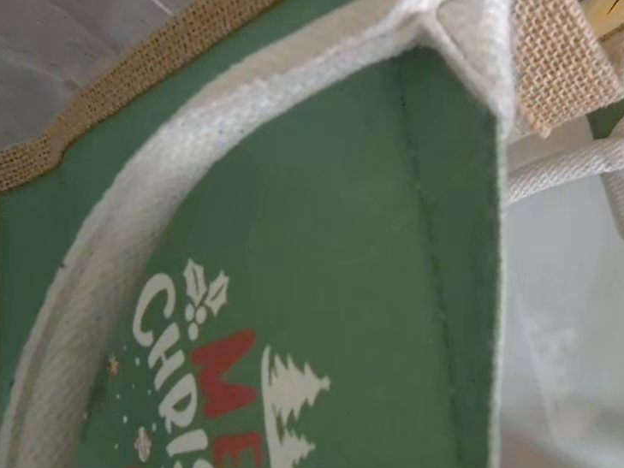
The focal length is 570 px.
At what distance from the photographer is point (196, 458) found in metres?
0.140

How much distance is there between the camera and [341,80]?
112 millimetres

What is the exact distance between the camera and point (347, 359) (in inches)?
4.28

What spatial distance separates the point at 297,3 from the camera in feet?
0.447

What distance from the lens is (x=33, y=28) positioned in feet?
1.236

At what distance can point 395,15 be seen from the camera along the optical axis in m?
0.092

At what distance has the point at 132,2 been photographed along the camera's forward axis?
412mm

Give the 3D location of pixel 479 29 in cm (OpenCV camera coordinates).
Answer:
(2.6, -3.0, 8.7)

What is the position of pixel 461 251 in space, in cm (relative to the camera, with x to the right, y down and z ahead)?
(2.4, 0.3, 8.7)

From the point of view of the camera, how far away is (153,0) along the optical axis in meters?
0.421

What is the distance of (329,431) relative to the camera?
0.111m
